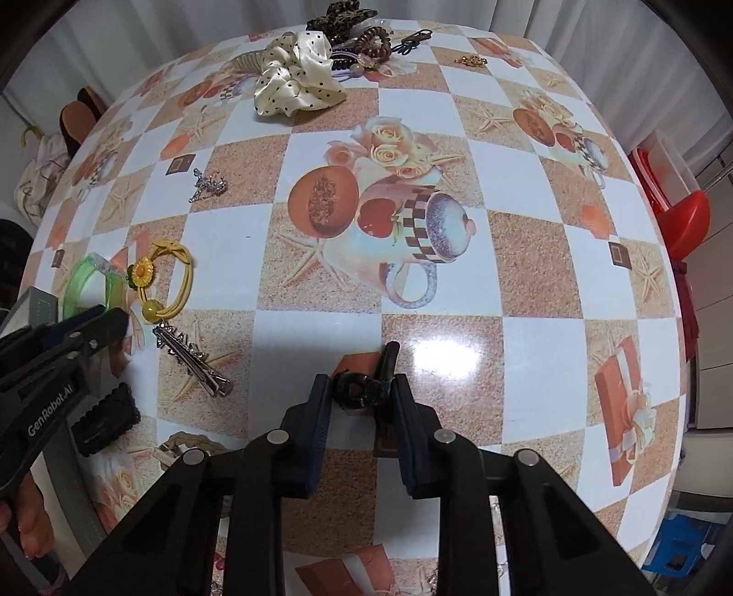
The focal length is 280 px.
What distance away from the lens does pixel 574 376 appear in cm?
12.5

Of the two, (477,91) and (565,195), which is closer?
(565,195)

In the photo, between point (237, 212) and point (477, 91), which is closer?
point (237, 212)

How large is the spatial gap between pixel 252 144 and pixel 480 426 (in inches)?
9.11

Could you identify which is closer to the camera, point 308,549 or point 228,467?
point 228,467

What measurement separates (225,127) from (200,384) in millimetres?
200

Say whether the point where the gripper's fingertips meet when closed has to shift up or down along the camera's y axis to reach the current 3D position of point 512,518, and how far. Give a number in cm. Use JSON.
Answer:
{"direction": "down", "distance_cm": 1.8}

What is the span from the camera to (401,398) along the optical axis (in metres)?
0.100

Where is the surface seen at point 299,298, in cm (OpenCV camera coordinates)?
(-3.0, -0.7, 14.0)

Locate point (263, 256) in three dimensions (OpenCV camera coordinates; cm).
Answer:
(-5.2, -3.1, 14.6)

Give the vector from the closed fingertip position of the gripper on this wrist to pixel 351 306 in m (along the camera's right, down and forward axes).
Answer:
(-0.005, -0.040, 0.009)

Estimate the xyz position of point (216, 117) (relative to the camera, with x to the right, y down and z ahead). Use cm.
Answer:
(-12.7, -17.5, 18.3)

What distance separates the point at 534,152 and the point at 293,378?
23.3 cm

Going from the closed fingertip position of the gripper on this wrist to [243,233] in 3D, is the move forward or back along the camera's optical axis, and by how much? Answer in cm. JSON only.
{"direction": "forward", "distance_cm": 2.1}

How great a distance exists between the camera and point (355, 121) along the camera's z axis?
0.171 meters

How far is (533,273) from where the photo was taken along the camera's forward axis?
14.0 centimetres

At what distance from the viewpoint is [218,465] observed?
0.225 ft

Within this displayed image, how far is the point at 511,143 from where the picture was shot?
165 millimetres

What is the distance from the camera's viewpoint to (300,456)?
73mm

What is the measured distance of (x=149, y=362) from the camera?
134 mm

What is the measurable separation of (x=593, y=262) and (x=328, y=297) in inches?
6.94

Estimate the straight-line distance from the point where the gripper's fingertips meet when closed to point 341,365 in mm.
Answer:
15

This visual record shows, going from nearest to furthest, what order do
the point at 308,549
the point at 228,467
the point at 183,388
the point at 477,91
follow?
the point at 228,467
the point at 308,549
the point at 183,388
the point at 477,91

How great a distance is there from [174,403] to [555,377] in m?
0.213

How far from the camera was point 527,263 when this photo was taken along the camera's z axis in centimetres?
14.1

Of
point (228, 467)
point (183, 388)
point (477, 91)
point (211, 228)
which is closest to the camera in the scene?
point (228, 467)

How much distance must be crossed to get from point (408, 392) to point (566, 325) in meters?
0.108
